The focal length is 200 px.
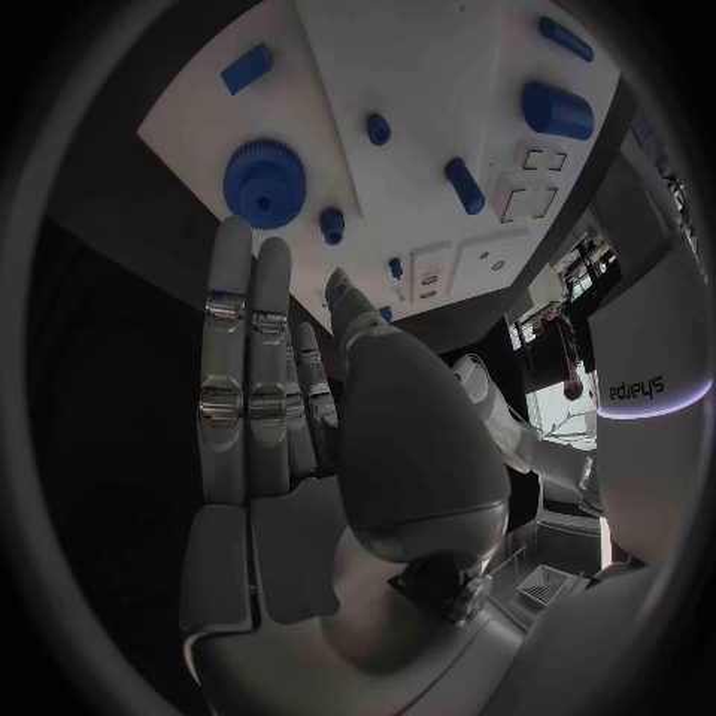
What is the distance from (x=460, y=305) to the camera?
38.8 cm

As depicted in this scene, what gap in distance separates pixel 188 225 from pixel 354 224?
0.16m

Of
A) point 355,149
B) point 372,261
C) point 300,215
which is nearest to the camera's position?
point 355,149

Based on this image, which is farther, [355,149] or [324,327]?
[324,327]

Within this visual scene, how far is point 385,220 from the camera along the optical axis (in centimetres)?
16.9

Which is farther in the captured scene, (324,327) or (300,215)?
(324,327)

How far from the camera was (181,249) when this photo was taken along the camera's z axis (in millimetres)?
144

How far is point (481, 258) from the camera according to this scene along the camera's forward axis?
237 mm

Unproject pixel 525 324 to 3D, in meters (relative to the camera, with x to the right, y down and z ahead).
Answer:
(1.492, -0.224, 1.345)

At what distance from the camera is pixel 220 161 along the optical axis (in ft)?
0.31

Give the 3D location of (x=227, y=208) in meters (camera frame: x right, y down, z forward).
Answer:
(-0.103, -0.098, 0.127)

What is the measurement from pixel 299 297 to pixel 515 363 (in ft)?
5.68

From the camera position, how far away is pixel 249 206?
115 millimetres

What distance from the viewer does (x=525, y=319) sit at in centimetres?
130.3

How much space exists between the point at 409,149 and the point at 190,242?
20.1 cm

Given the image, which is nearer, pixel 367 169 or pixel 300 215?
pixel 367 169

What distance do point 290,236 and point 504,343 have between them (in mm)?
1766

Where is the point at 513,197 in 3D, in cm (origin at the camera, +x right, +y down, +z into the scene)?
(15.6, -12.4, 13.3)

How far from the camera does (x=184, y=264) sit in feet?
0.52

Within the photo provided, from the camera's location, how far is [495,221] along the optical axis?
0.611 ft

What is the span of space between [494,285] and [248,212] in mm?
401

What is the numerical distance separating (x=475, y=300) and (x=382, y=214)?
320 millimetres

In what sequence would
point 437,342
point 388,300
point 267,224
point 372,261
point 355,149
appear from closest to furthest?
point 355,149, point 267,224, point 372,261, point 388,300, point 437,342
